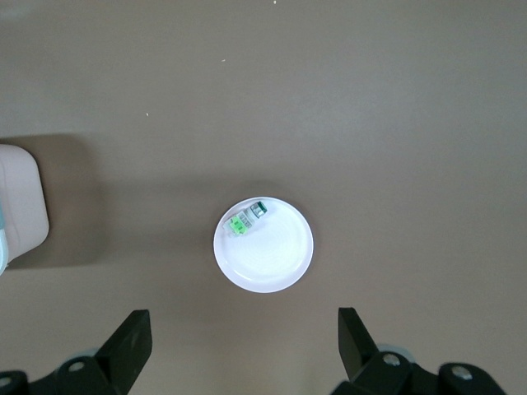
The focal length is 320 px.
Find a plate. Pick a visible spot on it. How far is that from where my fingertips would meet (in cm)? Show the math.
Where the fingertips would meet: at (244, 314), depth ≈ 16.4 cm
Plate: at (266, 259), depth ≈ 61.0 cm
Forward = object depth - fingertip depth = 61.0 - 16.4 = 44.6 cm
Right of the fingertips ≈ 1.3 cm
Down from the fingertips ≈ 5.7 cm
Distance = √(forward² + right² + down²) = √(44.6² + 1.3² + 5.7²) = 45.0 cm
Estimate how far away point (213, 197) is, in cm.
59.7
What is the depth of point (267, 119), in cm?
56.9
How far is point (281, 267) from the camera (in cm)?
61.0
